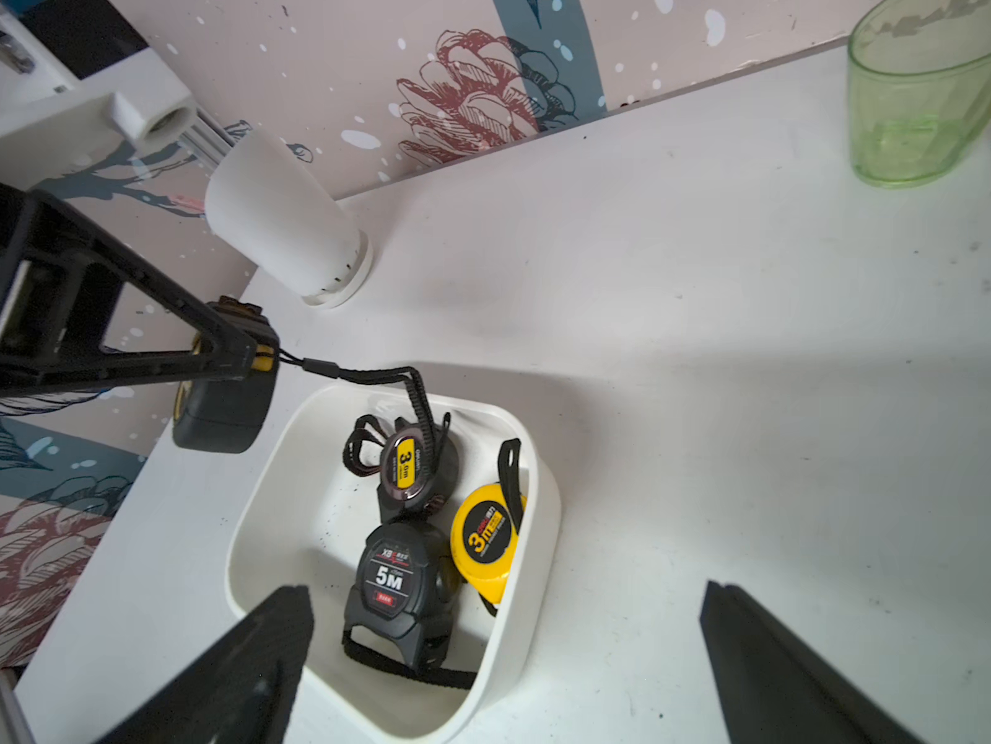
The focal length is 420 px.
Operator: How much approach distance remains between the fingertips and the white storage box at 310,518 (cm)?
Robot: It's 20.8 centimetres.
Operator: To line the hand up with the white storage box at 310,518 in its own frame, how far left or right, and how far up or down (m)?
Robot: It's 0.172 metres to the left and 0.185 metres down.
